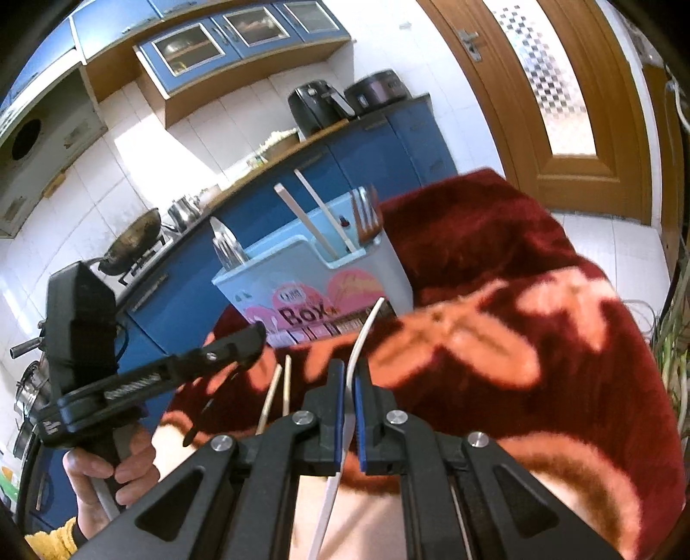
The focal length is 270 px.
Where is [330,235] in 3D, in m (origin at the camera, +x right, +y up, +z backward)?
(-0.016, 0.067, -0.272)

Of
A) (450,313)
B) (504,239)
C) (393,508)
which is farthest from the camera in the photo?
(504,239)

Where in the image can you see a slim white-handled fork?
(365, 336)

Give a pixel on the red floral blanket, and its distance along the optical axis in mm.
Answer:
[539,345], 141 mm

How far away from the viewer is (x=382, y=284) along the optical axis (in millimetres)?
230

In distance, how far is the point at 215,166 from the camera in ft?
3.397

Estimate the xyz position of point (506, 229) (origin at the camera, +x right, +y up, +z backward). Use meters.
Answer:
(0.169, 0.073, -0.235)

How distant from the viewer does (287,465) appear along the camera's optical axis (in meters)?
0.058

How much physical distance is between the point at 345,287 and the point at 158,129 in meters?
1.323

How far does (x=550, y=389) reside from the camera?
0.116 meters

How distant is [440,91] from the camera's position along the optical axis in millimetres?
991

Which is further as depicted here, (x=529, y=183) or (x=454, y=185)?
(x=529, y=183)

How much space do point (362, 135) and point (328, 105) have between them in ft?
0.886

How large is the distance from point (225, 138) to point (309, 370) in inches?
50.72

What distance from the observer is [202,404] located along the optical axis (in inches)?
11.70

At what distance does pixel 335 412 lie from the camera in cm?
8.2

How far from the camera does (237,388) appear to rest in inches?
11.09

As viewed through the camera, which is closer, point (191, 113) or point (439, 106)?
point (191, 113)

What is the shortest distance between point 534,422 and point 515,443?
17 mm
